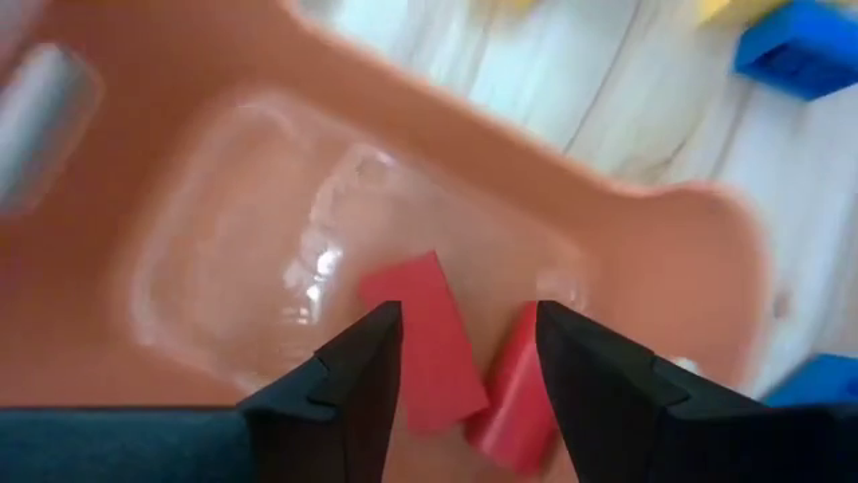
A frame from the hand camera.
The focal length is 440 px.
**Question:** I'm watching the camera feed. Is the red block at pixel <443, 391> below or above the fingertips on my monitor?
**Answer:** below

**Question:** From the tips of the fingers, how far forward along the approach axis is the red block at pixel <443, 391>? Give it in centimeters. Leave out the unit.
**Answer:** 3.1

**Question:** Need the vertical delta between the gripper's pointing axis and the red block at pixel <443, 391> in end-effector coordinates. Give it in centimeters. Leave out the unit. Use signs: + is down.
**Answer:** +4.6

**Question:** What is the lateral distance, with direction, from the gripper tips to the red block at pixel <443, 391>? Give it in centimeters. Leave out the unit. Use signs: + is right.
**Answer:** -0.7

